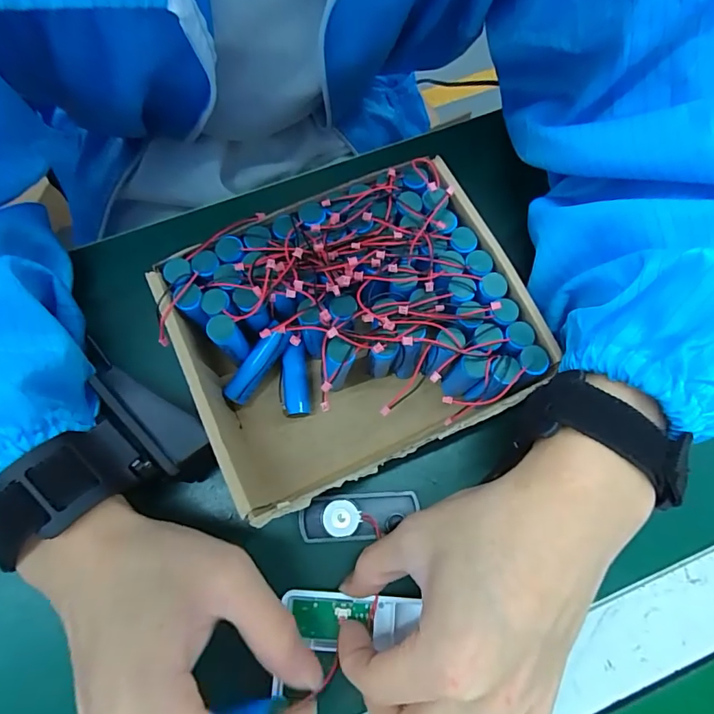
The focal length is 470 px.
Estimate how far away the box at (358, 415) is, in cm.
24.6
